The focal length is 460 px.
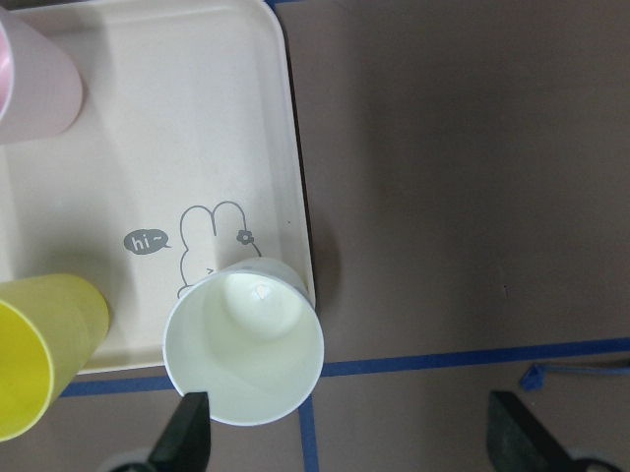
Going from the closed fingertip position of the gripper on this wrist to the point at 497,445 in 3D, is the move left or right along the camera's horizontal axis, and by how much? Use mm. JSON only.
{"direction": "right", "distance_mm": 42}

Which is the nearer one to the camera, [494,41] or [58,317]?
[58,317]

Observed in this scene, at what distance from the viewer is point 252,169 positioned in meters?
0.282

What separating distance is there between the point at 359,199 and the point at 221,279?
0.102 metres

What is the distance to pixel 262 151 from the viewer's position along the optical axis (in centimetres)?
28.0

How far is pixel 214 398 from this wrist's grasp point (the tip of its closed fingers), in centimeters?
9.8

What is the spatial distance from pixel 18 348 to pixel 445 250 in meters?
0.262

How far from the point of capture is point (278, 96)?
0.274m

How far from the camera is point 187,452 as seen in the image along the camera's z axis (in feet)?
0.397

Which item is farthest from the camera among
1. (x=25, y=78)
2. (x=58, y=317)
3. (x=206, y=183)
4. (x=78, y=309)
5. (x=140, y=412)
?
(x=140, y=412)

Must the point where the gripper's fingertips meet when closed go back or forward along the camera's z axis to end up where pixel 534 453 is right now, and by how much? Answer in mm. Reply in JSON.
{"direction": "back", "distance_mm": 46}

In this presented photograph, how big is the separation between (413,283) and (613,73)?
0.579 feet

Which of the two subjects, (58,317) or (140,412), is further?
(140,412)

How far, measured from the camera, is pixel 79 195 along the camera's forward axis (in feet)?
0.931

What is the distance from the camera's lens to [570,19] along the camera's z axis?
26.9 centimetres

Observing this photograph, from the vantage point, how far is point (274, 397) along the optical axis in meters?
0.236

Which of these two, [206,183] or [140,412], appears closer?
[206,183]

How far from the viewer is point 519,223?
290mm

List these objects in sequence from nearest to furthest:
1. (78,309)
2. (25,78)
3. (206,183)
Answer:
(25,78), (78,309), (206,183)

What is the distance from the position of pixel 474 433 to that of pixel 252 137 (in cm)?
25.0

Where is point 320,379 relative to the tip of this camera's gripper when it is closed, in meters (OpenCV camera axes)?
(-0.011, 0.039, 0.148)

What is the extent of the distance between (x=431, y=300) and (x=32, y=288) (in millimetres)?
233

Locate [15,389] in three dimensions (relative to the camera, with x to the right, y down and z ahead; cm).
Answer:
(-16.7, 8.5, 24.8)

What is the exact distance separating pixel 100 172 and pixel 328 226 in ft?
0.476

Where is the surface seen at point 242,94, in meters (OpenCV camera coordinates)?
(-0.046, -0.085, 0.274)

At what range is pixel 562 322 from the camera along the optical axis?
302 millimetres

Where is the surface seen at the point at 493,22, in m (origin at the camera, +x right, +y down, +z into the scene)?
(0.103, -0.127, 0.269)
